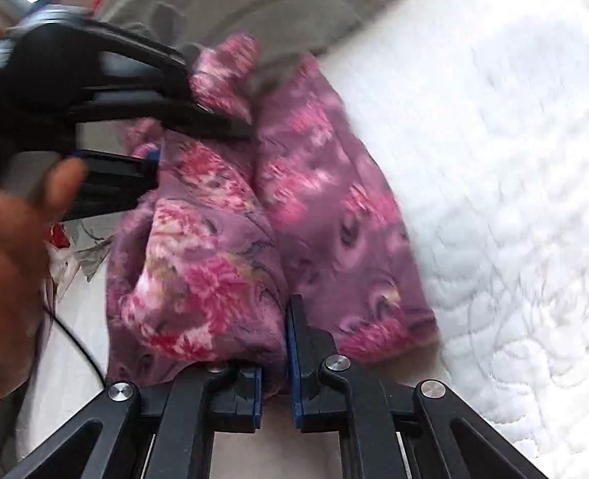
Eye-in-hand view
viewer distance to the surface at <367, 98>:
20.7 cm
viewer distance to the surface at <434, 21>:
19.6 cm
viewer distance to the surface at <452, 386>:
9.9 cm
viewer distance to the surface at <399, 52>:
20.8 cm
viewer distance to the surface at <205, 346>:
8.5 cm
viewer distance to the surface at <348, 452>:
5.8 cm
